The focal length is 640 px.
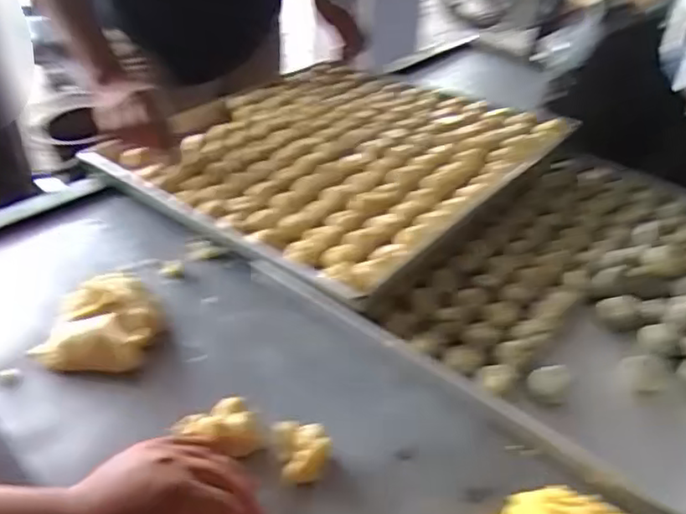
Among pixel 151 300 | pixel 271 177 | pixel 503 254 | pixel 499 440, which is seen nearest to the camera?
pixel 499 440

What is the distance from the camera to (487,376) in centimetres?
60.9

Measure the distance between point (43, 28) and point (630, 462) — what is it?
2.646 meters

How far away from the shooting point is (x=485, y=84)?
120.2 centimetres

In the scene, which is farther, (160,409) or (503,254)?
(503,254)

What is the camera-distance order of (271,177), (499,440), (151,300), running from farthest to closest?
(271,177) > (151,300) > (499,440)

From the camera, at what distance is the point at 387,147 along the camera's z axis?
872 mm

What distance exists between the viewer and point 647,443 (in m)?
0.612

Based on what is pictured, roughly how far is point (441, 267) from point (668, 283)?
0.254 meters

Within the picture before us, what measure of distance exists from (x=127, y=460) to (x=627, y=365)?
0.470m

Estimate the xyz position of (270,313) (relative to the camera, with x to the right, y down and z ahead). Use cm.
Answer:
(-7.7, 6.1, 69.6)

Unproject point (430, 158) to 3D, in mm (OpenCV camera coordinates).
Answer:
(117, -131, 854)

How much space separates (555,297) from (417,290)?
149 mm

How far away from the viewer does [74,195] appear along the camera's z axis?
2.901ft

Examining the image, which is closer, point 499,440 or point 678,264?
point 499,440

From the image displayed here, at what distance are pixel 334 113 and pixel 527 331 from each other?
0.475 meters

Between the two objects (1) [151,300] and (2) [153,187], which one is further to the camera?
(2) [153,187]

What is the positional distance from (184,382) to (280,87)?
0.577 metres

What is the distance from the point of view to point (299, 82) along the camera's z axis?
107.3 cm

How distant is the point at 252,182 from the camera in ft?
2.730

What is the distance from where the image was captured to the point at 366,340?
64.7 centimetres

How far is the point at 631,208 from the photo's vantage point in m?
0.838

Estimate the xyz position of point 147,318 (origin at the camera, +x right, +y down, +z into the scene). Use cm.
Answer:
(-19.7, 6.2, 65.8)
